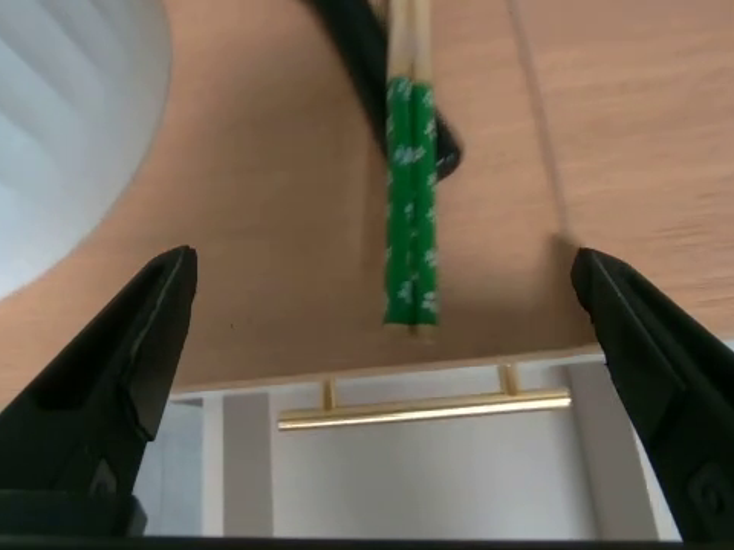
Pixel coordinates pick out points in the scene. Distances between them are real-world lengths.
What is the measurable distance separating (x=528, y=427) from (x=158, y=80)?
470 millimetres

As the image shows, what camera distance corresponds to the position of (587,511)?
48.3cm

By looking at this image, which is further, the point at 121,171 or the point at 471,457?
the point at 471,457

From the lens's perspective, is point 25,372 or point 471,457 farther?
point 471,457

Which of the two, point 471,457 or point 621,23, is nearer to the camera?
point 621,23

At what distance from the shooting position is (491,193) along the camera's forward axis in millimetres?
153

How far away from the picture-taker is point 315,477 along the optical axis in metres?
0.51

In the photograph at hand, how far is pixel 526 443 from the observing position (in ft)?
1.66

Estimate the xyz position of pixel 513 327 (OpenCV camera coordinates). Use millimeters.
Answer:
(40, 14, 140)

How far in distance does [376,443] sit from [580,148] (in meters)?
0.42

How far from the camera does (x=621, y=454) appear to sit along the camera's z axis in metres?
0.43

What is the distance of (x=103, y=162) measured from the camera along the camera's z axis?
0.14m

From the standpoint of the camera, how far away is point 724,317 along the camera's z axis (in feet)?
0.45

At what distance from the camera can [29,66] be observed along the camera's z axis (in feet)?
0.37

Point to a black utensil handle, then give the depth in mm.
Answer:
(360, 63), 153 mm

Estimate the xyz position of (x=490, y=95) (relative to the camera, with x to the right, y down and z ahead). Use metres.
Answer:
(0.040, -0.058, 0.164)

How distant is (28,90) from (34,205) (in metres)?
0.03
